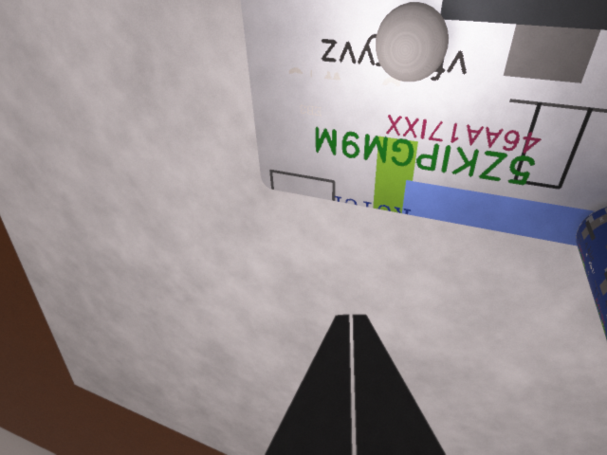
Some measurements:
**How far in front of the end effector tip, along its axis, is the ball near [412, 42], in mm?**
About 138 mm.

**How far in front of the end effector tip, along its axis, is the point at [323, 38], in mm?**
About 199 mm.

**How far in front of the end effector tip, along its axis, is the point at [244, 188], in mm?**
About 236 mm.

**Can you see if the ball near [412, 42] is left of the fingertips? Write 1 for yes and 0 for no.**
0

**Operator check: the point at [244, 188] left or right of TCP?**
Left.

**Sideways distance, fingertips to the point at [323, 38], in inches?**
0.6 in to the left.

